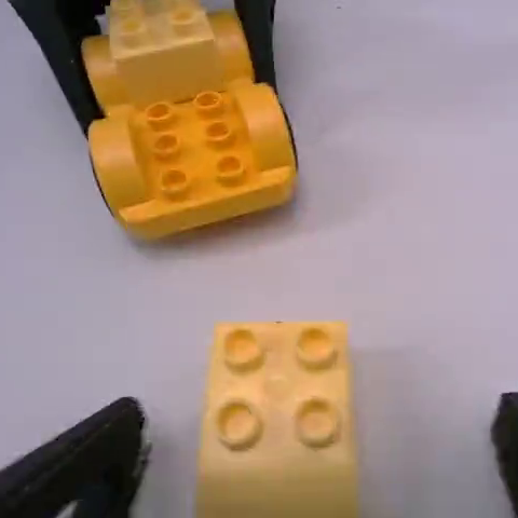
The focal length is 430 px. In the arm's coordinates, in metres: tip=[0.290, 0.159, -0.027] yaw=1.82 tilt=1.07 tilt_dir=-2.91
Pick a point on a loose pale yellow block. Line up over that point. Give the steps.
Loose pale yellow block: pixel (276, 422)
Going straight down, the gripper lands at: (321, 419)
Offset right in the picture ≈ -0.009 m
Offset up in the picture ≈ -0.005 m
Picture right, in the arm's axes = (cos(yaw), sin(yaw)) = (cos(1.82), sin(1.82)) = (-0.247, 0.969)
Picture up, in the arm's axes = (-sin(yaw), cos(yaw)) = (-0.969, -0.247)
Move = offset right * picture right + offset up * picture up = -0.009 * (-0.247, 0.969) + (-0.005) * (-0.969, -0.247) = (0.007, -0.007) m
Goal = tip + move = (0.290, 0.159) + (0.007, -0.007) = (0.297, 0.152) m
Length of the move = sqrt(0.007^2 + (-0.007)^2) = 0.010 m
Already lined up (within 0.02 m)? 0.010 < 0.02, so yes
